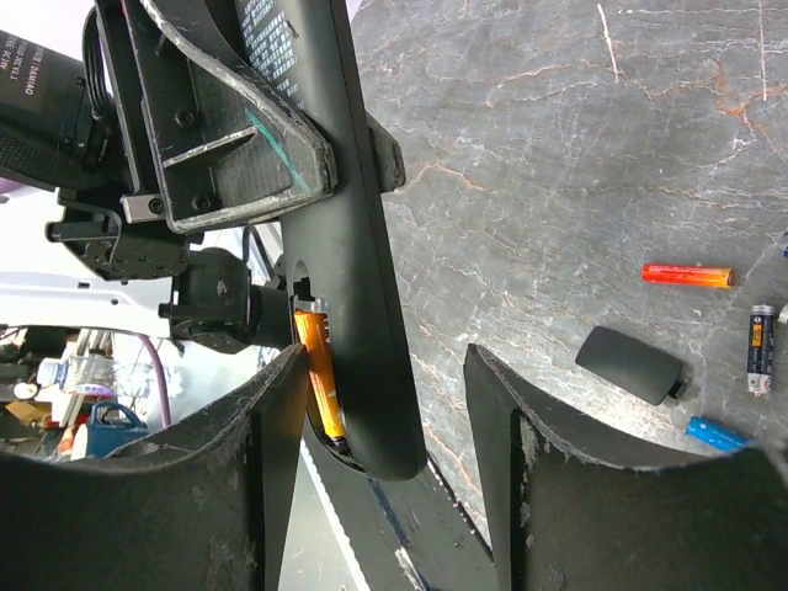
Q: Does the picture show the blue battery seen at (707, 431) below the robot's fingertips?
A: yes
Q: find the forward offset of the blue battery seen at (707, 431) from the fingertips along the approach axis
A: about 14 mm
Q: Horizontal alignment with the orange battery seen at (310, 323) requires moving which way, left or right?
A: left
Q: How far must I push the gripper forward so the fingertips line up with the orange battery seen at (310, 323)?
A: about 5 mm
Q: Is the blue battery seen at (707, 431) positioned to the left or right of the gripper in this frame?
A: right
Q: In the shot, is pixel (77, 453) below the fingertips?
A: yes
